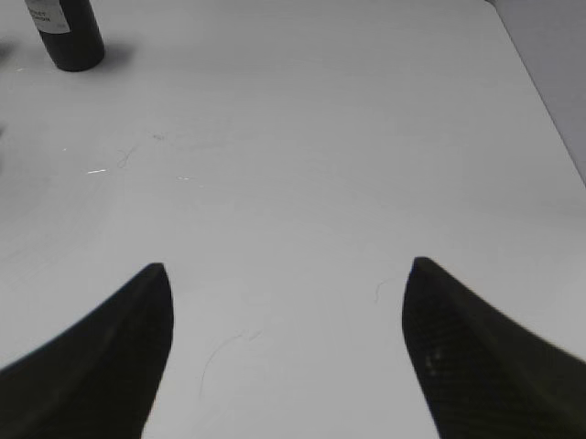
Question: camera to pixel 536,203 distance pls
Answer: Approximately 40.2cm.

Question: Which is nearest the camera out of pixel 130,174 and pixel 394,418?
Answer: Pixel 394,418.

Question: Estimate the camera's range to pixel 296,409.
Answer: Approximately 29.6cm.

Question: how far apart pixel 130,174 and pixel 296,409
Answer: Approximately 25.0cm.

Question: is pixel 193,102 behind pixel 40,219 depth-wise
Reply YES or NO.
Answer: YES.

